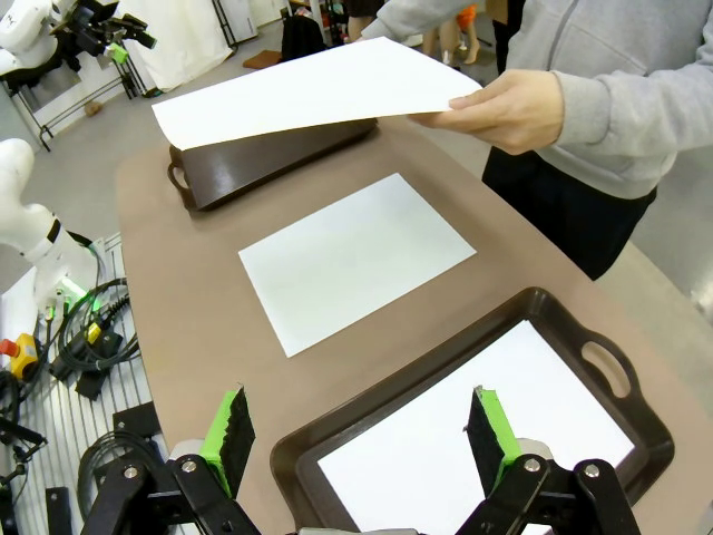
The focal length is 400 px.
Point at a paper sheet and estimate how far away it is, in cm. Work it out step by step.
Position in the image: (370, 247)
Opposite edges: (263, 305), (436, 212)
Apparent size = √((436 - 263)² + (305 - 212)²) = 196 px
Actual size ≈ 29.1 cm
Distance = focal length · actual size / apparent size = 400 · 29.1 / 196 = 59.4 cm
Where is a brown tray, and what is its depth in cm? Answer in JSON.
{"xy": [310, 496], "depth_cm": 39.2}
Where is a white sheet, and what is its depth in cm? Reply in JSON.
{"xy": [407, 474], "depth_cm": 39.2}
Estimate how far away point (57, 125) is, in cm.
312.8
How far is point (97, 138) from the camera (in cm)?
285.8
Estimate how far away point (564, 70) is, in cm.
46.5
